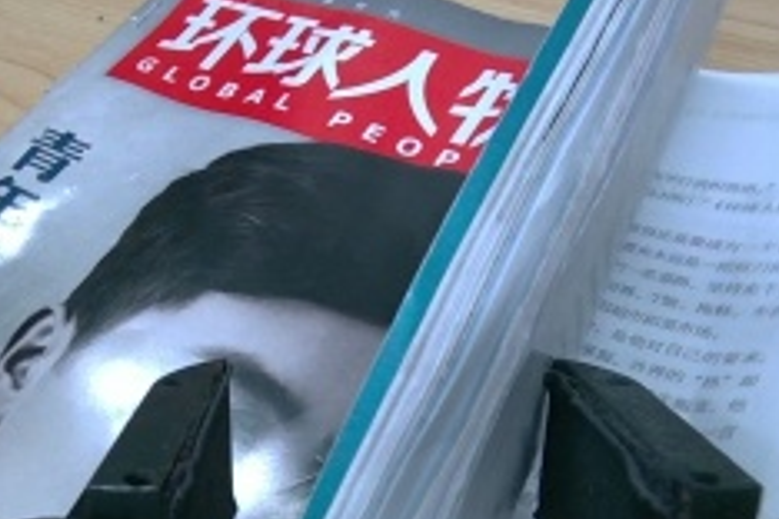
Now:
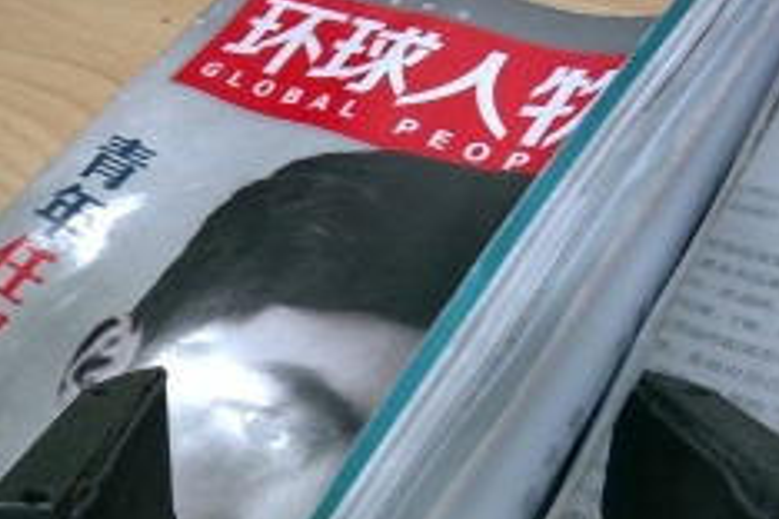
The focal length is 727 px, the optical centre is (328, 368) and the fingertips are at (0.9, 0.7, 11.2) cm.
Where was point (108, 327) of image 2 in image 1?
[41, 317]
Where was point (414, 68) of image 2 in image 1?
[347, 64]
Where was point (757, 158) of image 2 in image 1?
[669, 151]
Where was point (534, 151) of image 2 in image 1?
[464, 149]
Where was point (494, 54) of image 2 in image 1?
[424, 53]
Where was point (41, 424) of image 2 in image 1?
out of view
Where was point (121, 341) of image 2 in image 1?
[54, 330]
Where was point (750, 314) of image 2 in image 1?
[669, 291]
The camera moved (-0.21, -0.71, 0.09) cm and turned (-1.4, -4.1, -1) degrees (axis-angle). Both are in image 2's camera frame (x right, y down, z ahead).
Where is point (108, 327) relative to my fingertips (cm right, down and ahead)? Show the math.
Match in image 1: (41, 317)
Lens distortion: small
Without the rotation = (41, 317) rotated by (1.4, 4.1, 1) degrees = (100, 296)
Parallax in y = 296 - 327 = -31 px
Pixels from centre = 296 - 368 = -72 px
Depth = (focal length * move down - pixels from centre * move ahead) / parallax = (727 * (-0.71) - (-72) * 0.09) / (-31) = (-516.17 - (-6.48)) / (-31) = -509.69 / (-31) = 16.4 cm
Right of the camera = (x - centre x) * depth / focal length = (108 - 328) * 16.4 / 727 = -5.0 cm
Down from the camera = (y - centre y) * depth / focal length = (327 - 368) * 16.4 / 727 = -0.9 cm
From the fingertips = (right, down, depth) - fingertips = (-5.0, -0.9, 16.4) - (0.9, 0.7, 11.2) = (-5.9, -1.6, 5.2) cm
Between the fingers? no
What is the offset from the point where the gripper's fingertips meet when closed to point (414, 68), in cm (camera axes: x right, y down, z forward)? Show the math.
Match in image 1: (347, 64)
Lens distortion: small
Without the rotation = (347, 64) rotated by (1.4, 4.1, 1) degrees = (405, 42)
Parallax in y = 42 - 68 = -26 px
Pixels from centre = 42 - 368 = -326 px
Depth = (focal length * move down - pixels from centre * move ahead) / parallax = (727 * (-0.71) - (-326) * 0.09) / (-26) = (-516.17 - (-29.34)) / (-26) = -486.83 / (-26) = 18.7 cm
Right of the camera = (x - centre x) * depth / focal length = (414 - 328) * 18.7 / 727 = 2.2 cm
Down from the camera = (y - centre y) * depth / focal length = (68 - 368) * 18.7 / 727 = -7.7 cm
From the fingertips = (right, down, depth) - fingertips = (2.2, -7.7, 18.7) - (0.9, 0.7, 11.2) = (1.3, -8.4, 7.5) cm
Between the fingers? no
